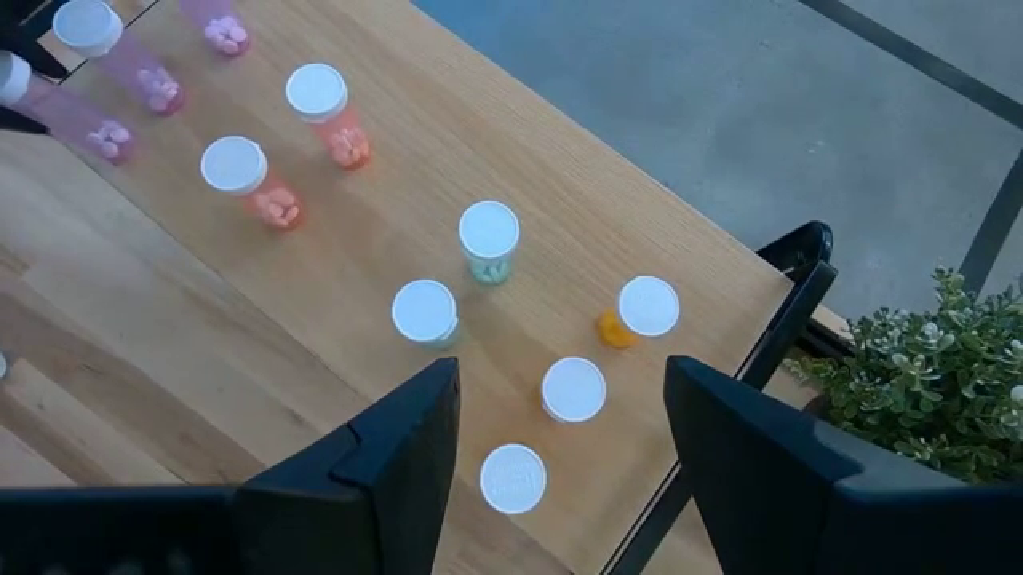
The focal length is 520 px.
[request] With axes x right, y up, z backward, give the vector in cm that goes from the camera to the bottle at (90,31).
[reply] (-19.9, 11.9, -23.7)
